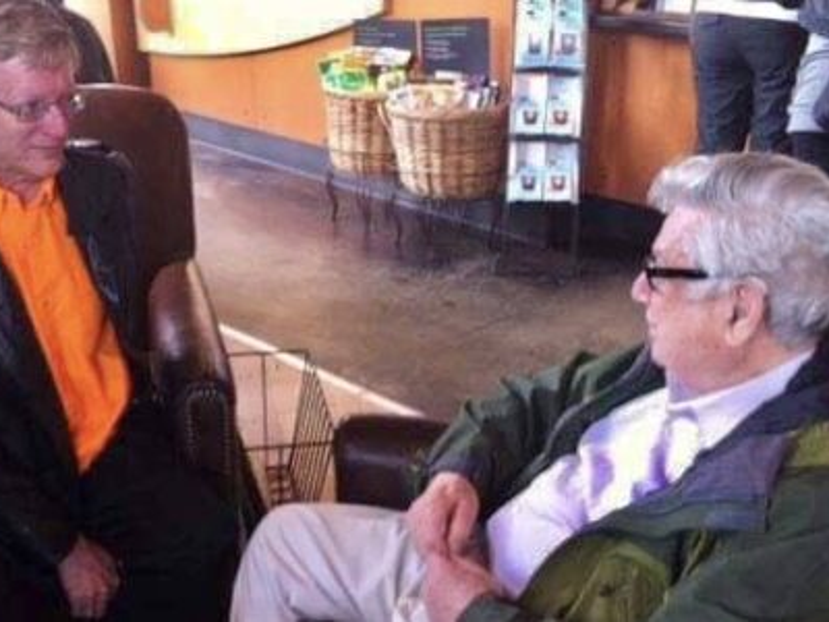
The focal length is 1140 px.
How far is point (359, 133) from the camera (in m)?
4.01
